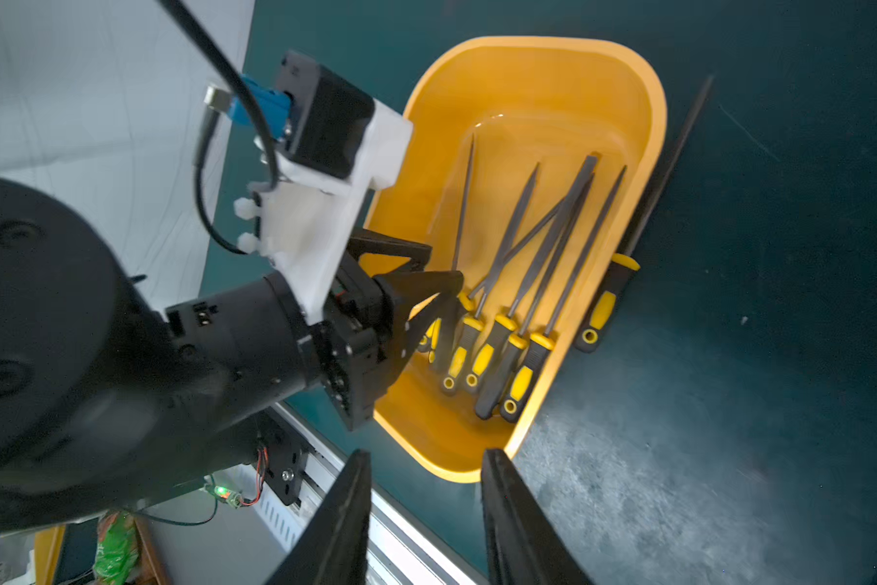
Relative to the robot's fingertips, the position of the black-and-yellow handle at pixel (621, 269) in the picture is higher.
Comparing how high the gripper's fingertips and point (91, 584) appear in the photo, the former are higher.
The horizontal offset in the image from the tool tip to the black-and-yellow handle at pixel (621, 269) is 13.5 cm to the right.
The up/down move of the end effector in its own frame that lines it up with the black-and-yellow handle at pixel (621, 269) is 0.5 cm up.
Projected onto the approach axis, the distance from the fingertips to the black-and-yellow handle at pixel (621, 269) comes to 13.2 cm.
